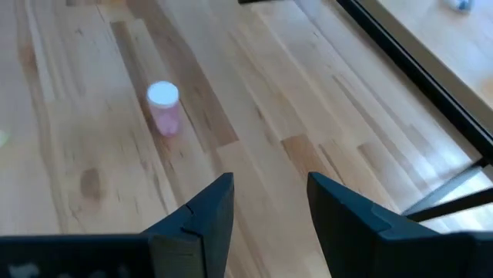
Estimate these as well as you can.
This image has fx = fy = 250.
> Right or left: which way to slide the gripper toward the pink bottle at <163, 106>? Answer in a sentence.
The side of the gripper that the pink bottle at <163, 106> is on is the left.
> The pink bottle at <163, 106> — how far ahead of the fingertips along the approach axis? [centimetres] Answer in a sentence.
Along the gripper's pointing direction, the pink bottle at <163, 106> lies ahead of the fingertips by 12.3 cm.
